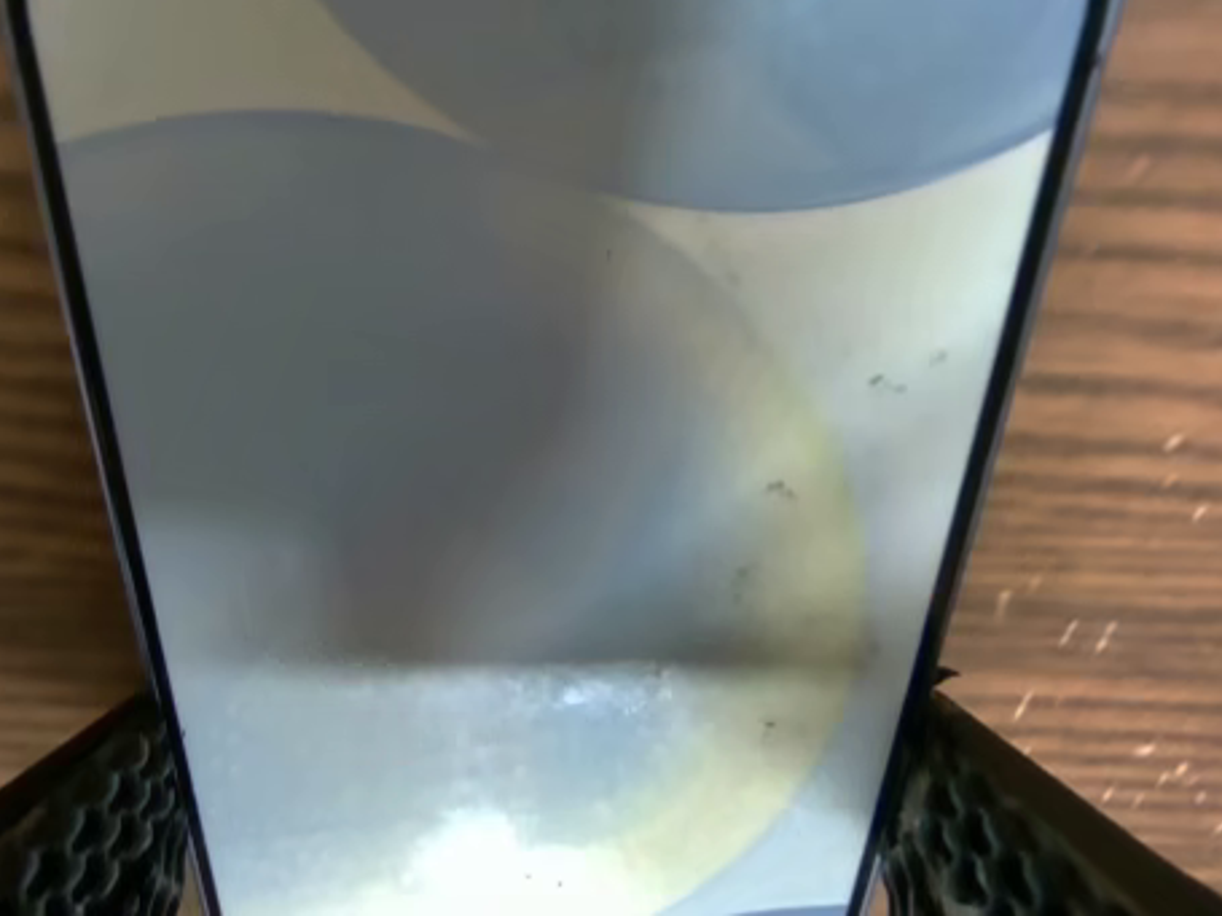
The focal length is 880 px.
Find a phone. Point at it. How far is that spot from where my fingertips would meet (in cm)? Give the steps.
Where the fingertips would meet: at (493, 742), depth ≈ 9.5 cm
Phone: at (557, 229), depth ≈ 6.8 cm
Forward = object depth - fingertip depth = 6.8 - 9.5 = -2.7 cm
Right of the fingertips ≈ 0.5 cm
Down from the fingertips ≈ -5.0 cm
Total distance = sqrt(forward^2 + right^2 + down^2) = sqrt((-2.7)^2 + 0.5^2 + (-5.0)^2) = 5.7 cm
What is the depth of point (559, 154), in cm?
6.5
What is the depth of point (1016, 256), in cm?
6.7
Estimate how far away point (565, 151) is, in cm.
6.5
